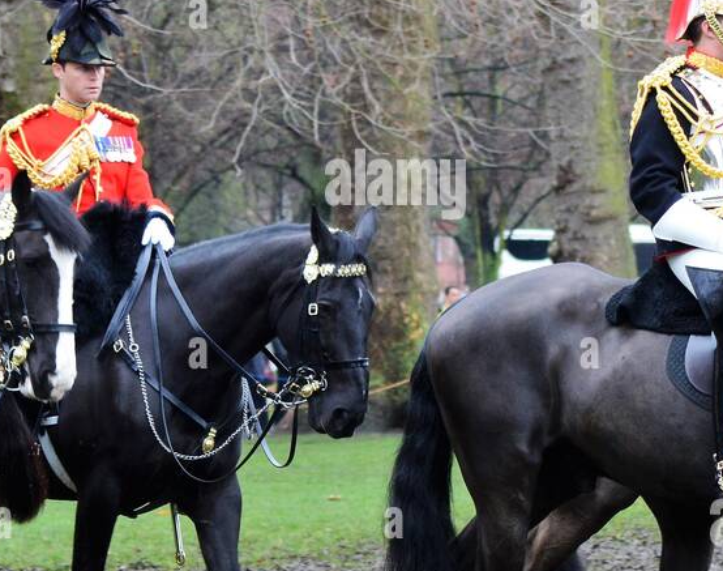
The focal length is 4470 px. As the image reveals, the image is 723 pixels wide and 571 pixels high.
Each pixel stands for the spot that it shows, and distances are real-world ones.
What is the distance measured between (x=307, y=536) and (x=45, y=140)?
12491 millimetres

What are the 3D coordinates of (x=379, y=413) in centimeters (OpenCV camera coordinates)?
(20, 143, 5008)

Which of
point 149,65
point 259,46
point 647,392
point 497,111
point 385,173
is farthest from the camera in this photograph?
point 497,111

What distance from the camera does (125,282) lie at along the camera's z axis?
2081cm

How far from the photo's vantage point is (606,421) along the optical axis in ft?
59.6

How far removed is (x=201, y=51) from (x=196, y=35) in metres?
0.97

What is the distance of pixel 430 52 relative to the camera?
140 feet

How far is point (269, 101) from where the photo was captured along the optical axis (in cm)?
4253

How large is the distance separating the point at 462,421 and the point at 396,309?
2874 centimetres

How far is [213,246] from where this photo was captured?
2088 cm

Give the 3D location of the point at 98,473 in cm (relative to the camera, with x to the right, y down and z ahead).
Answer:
(-118, 85, 2014)

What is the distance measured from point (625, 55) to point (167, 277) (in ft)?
117

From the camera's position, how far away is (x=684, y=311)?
1791cm

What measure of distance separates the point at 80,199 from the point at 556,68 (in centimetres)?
2535

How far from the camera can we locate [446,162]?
4214 cm

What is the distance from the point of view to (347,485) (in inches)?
1637

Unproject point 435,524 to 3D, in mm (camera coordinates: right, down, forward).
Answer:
(311, 1006, 18836)

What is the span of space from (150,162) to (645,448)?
56848 mm

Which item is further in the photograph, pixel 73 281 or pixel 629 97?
pixel 629 97

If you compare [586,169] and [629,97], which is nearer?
[586,169]

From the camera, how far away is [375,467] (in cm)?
4455

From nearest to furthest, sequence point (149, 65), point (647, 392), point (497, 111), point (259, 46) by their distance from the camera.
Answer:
point (647, 392)
point (259, 46)
point (149, 65)
point (497, 111)

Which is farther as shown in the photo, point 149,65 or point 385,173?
point 149,65
